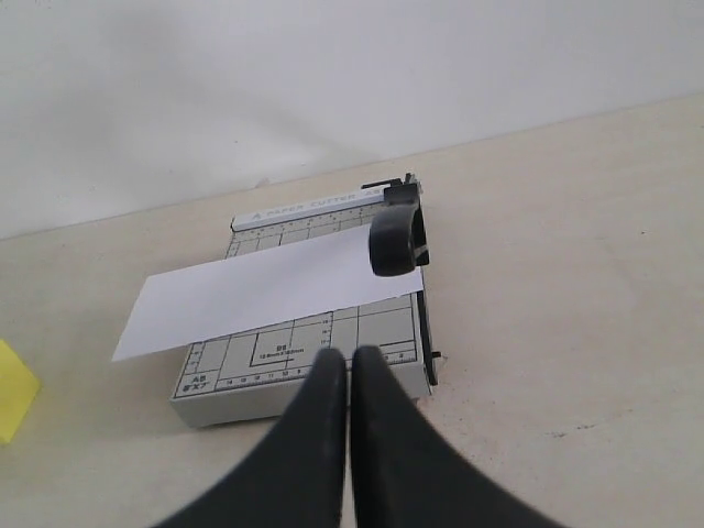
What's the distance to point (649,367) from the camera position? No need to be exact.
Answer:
34 centimetres
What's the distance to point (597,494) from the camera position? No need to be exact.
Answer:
29 centimetres
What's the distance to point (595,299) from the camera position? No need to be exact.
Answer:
40 centimetres
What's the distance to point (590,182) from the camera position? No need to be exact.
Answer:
51 centimetres
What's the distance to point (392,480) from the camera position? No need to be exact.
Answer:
7 centimetres
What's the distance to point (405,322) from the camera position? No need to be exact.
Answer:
37 centimetres
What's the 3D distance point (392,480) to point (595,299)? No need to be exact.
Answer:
37 centimetres
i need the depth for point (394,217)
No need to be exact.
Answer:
23 centimetres
